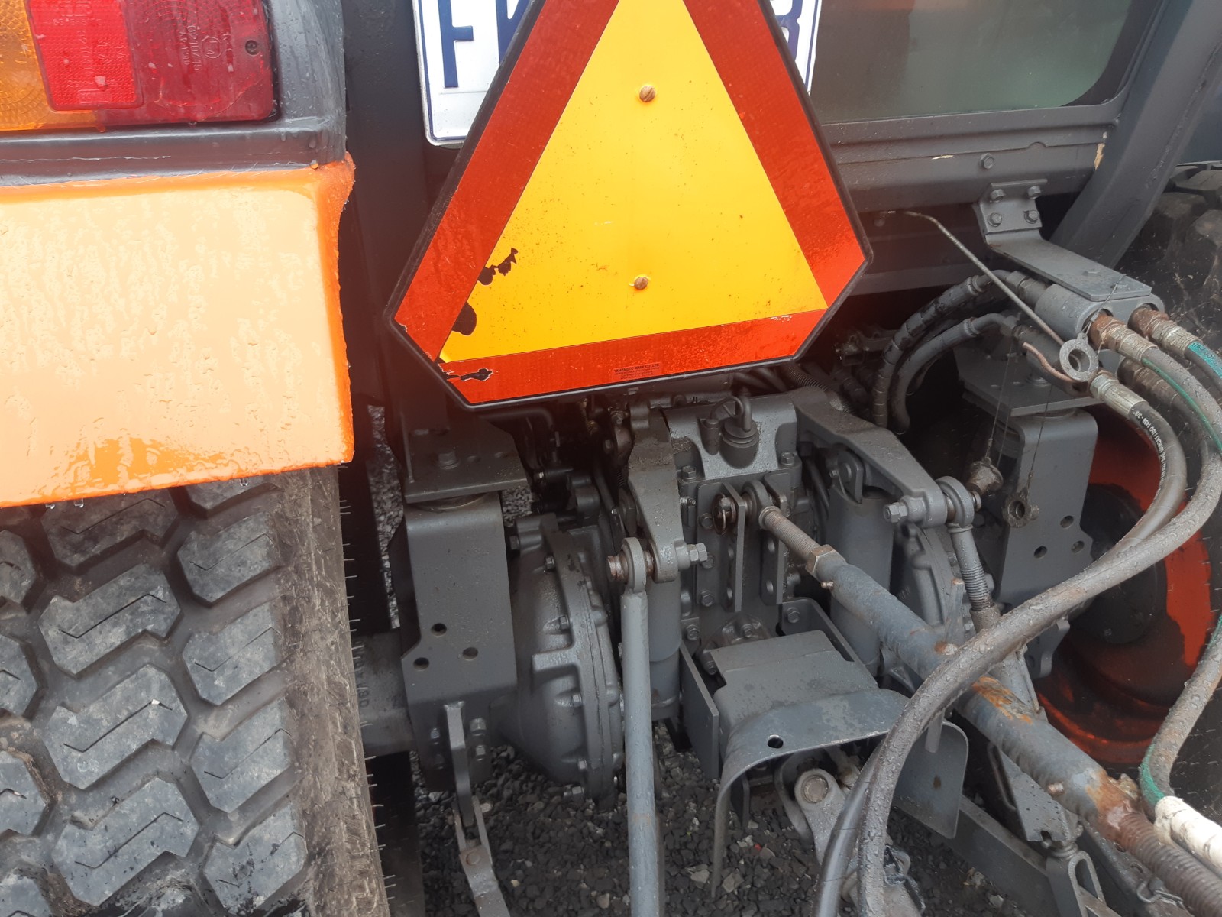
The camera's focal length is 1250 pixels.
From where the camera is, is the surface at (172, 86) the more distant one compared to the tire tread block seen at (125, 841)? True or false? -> false
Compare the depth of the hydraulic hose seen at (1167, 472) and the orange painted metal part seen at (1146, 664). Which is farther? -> the orange painted metal part
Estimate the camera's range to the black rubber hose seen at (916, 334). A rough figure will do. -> around 1.27 m
